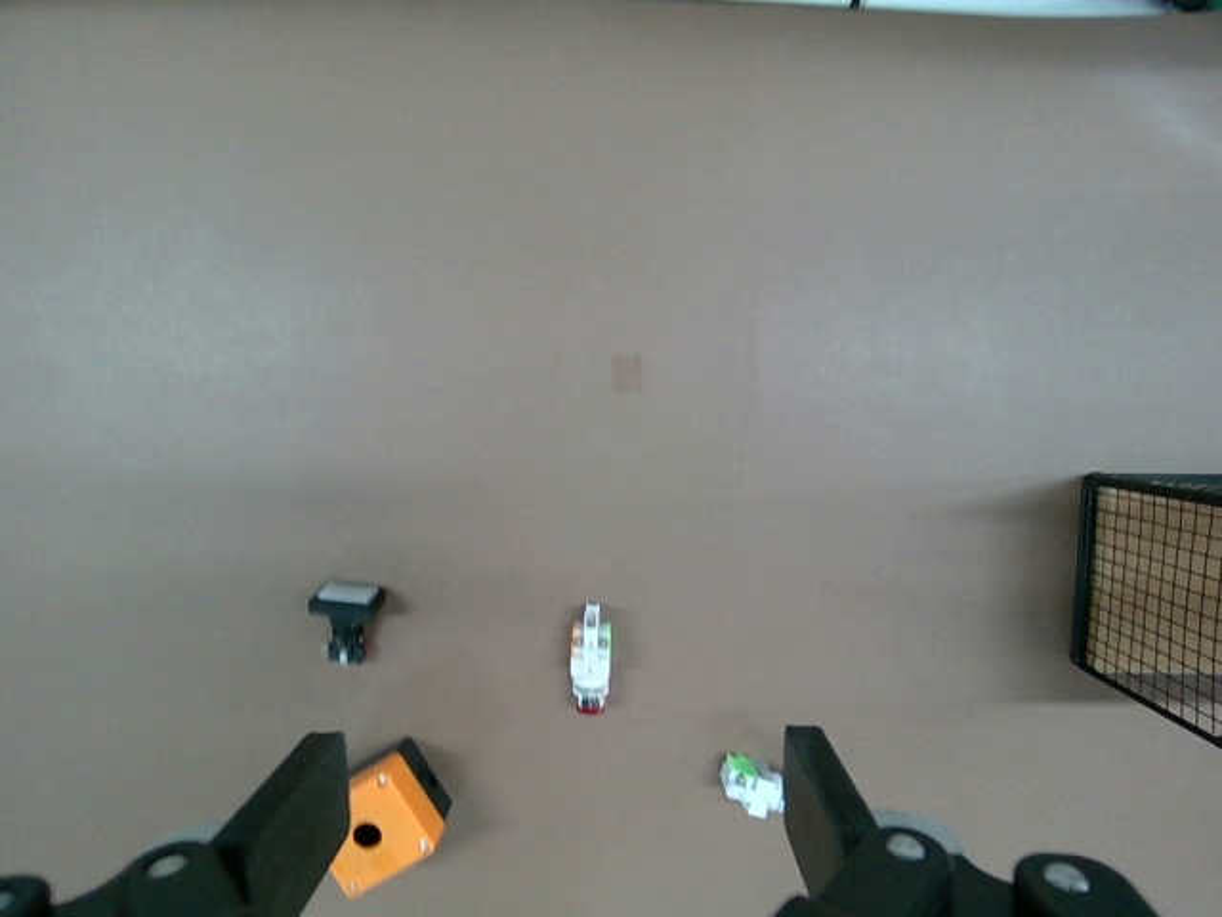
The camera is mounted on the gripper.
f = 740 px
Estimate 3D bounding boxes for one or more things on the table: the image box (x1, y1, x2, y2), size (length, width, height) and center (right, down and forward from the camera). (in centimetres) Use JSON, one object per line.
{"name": "black plastic part", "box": [307, 586, 386, 665], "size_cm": [5.7, 5.4, 3.2], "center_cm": [-20.1, 13.3, 58.2]}
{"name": "white toy car", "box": [571, 602, 611, 714], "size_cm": [8.2, 2.7, 3.7], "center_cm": [-1.5, 15.7, 58.0]}
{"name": "black plastic part", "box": [397, 737, 453, 820], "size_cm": [6.6, 1.2, 2.1], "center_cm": [-15.0, 25.7, 59.8]}

